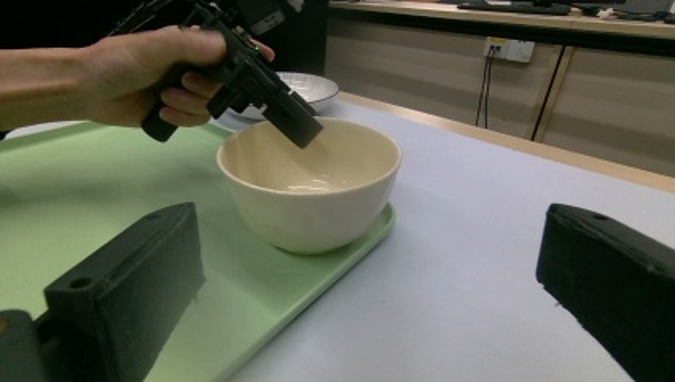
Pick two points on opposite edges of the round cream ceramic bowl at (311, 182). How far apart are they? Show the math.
Actual span ≈ 9.9 cm
Edges: (231, 192), (394, 178)
Span in pixels = sqrt((394 - 231)^2 + (192 - 178)^2) = 164 px
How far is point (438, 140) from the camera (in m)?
0.41
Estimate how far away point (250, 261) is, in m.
0.23
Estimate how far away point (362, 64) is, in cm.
178.7
